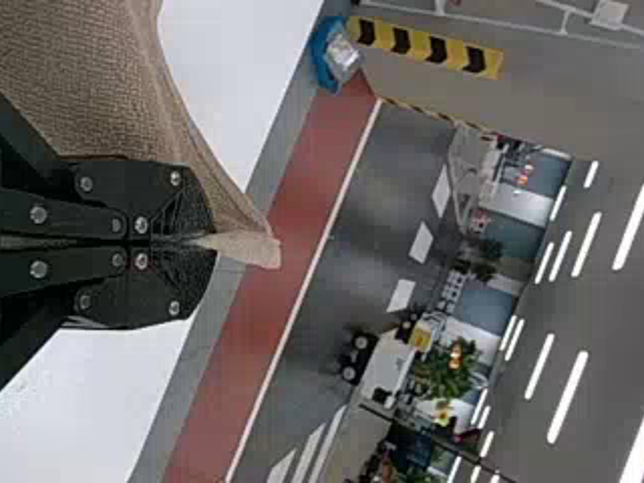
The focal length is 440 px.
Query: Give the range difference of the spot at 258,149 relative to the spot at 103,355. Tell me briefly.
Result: Relative to the spot at 103,355, the spot at 258,149 is further back by 0.08 metres.
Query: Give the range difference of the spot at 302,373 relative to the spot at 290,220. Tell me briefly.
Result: Relative to the spot at 290,220, the spot at 302,373 is further back by 1.36 metres.
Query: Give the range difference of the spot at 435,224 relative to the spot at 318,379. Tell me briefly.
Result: Relative to the spot at 318,379, the spot at 435,224 is further back by 3.63 metres.
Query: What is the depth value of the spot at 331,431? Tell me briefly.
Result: The spot at 331,431 lies at roughly 6.08 metres from the camera.
